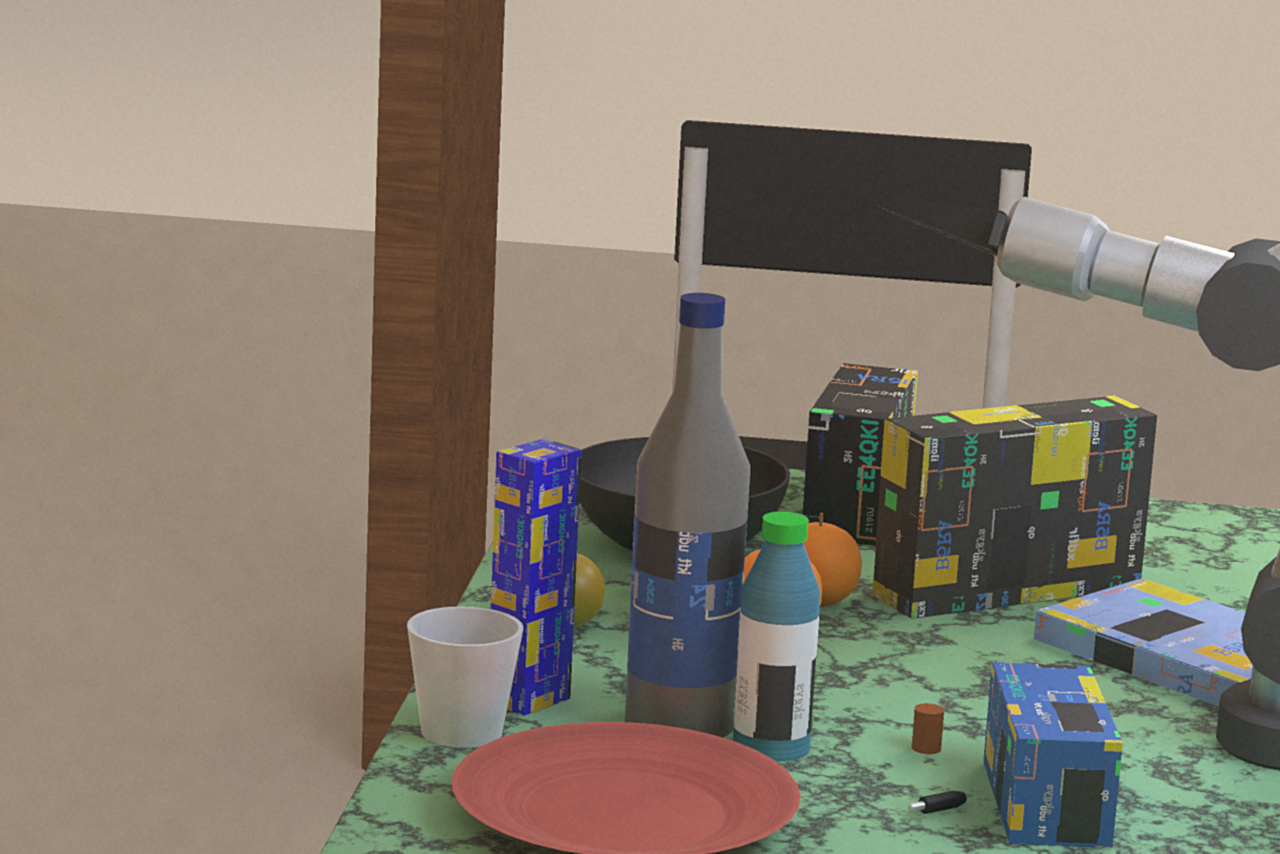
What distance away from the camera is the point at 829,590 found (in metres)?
2.395

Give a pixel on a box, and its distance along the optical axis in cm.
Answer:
[537, 565], 214.8 cm

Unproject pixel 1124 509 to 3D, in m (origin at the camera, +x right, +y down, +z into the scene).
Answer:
(0.379, 0.064, 2.471)

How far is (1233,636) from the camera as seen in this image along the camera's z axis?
2.333 meters

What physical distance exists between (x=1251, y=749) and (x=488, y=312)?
2225mm

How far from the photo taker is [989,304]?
21.628ft

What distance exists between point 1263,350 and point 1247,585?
50.1cm

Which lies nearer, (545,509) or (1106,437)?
(545,509)

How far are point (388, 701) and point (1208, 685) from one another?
1.876 m

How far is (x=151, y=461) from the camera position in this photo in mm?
5247

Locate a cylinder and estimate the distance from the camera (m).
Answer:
[927, 728], 2.137 m

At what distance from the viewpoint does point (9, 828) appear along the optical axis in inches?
149.27

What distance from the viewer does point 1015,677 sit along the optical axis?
2084 mm

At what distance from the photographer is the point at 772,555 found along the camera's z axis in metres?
2.090

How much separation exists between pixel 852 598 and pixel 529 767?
1.511 feet

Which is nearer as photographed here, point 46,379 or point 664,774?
point 664,774

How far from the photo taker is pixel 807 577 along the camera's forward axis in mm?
2094

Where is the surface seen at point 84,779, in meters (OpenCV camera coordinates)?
(-0.693, 0.440, 3.946)

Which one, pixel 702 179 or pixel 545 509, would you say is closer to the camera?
pixel 545 509
